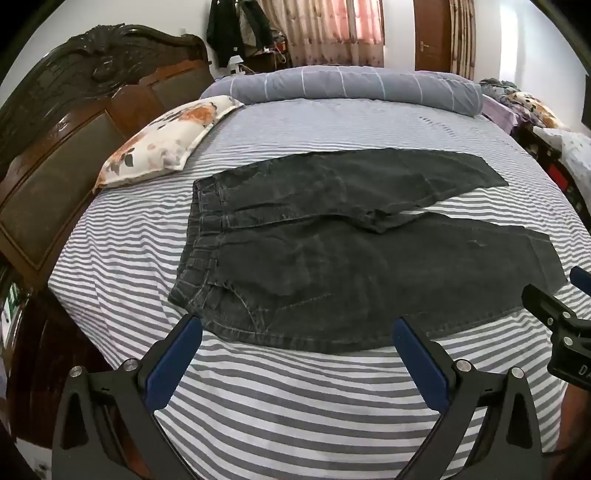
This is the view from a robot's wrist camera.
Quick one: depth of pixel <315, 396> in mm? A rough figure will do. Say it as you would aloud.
One hundred seventy-eight millimetres.
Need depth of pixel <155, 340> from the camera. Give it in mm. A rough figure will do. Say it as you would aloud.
Two hundred eighty-two millimetres.
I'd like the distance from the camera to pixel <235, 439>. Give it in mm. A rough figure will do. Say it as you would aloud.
One hundred forty-one millimetres.
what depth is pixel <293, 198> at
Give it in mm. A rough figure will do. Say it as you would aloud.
Four hundred twelve millimetres.
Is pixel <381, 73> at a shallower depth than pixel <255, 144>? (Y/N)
N.
